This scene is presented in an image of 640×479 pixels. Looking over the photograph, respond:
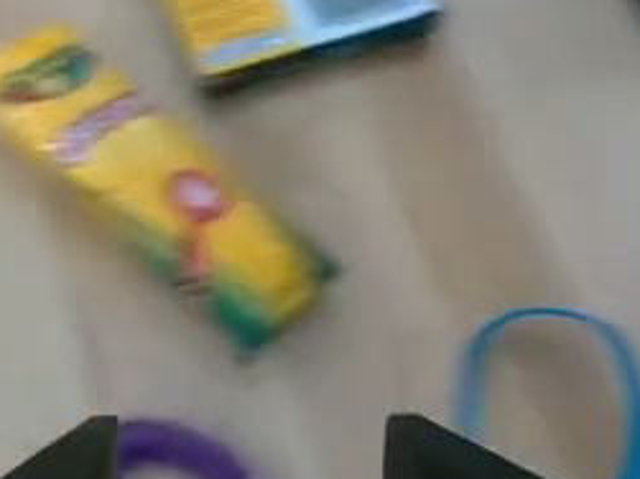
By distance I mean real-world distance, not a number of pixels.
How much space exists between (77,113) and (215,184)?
36mm

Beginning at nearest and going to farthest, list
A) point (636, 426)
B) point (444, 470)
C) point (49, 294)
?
point (444, 470)
point (49, 294)
point (636, 426)

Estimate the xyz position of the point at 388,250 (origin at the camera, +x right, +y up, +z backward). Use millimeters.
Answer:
(17, -3, -218)

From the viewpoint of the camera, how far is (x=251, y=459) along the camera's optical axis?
7.33 inches

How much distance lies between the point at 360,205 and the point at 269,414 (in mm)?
62

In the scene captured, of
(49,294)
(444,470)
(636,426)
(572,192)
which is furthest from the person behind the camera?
(572,192)

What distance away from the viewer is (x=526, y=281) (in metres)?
0.224

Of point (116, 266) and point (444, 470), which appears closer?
point (444, 470)

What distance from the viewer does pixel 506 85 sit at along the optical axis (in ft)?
0.819

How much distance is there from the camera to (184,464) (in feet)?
0.584

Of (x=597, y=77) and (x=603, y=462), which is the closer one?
(x=603, y=462)

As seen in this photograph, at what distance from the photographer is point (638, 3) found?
10.86 inches

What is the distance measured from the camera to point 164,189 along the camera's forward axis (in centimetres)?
18.2

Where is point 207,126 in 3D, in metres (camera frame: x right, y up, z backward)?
(-0.030, 0.030, -0.221)

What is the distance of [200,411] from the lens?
0.188 metres

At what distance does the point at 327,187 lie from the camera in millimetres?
222

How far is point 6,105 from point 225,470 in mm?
97

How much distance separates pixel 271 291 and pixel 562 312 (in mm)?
83

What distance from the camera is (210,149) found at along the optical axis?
218 millimetres

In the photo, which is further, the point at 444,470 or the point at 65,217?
the point at 65,217

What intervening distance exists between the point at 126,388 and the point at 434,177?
0.101 meters

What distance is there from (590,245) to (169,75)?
121 millimetres

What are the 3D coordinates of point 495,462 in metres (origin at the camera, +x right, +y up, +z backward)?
(0.019, -0.025, -0.093)
